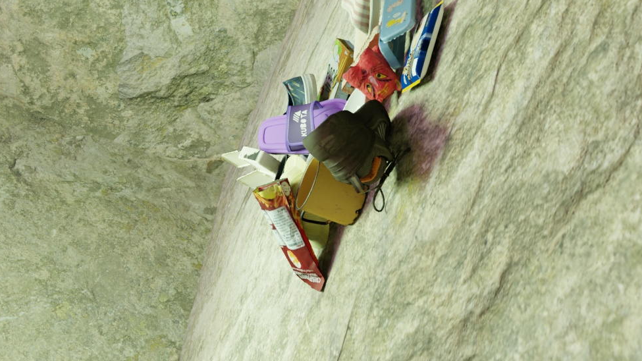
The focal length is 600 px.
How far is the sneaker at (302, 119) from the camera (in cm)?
138.4
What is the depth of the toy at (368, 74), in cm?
104.9
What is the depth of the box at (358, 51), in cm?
116.3
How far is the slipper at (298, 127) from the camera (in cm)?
127.0
